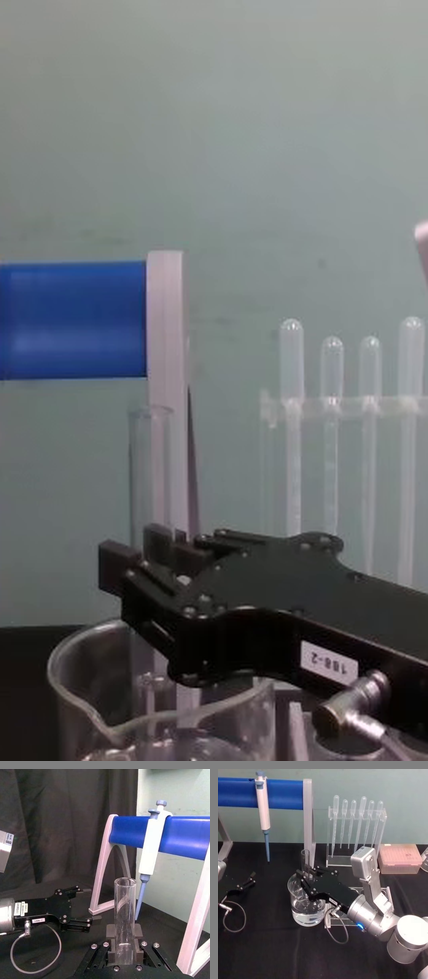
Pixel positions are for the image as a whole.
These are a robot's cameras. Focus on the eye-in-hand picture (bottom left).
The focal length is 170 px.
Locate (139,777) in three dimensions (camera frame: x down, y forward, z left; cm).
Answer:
(-45.0, 79.4, -16.0)

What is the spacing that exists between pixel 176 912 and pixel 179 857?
26.9cm

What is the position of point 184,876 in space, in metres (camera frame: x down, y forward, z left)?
(0.011, 0.740, -0.347)

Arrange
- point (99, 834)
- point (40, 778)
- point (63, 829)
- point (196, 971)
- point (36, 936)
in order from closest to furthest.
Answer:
point (196, 971)
point (36, 936)
point (40, 778)
point (63, 829)
point (99, 834)

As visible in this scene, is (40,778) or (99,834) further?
(99,834)

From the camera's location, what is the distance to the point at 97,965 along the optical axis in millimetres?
117

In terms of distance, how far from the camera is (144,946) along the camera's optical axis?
138 mm

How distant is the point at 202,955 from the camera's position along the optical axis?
328mm

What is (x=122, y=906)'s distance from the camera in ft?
0.428

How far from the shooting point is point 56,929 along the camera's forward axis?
1.420 ft

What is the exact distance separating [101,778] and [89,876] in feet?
1.404

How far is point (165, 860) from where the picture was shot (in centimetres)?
80.0

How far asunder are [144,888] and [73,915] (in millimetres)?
246

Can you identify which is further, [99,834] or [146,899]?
[146,899]

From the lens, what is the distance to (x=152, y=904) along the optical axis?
929mm

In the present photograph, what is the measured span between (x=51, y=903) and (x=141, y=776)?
0.733 meters

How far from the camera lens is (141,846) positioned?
1.201 ft

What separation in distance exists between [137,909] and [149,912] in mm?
177

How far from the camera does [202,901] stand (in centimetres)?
25.5

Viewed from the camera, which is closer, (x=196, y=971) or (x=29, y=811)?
(x=196, y=971)

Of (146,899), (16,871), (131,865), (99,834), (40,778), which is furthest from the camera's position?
(146,899)

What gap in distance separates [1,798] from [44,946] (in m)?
0.487

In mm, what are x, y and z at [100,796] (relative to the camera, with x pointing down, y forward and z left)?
(-338, 752, 18)
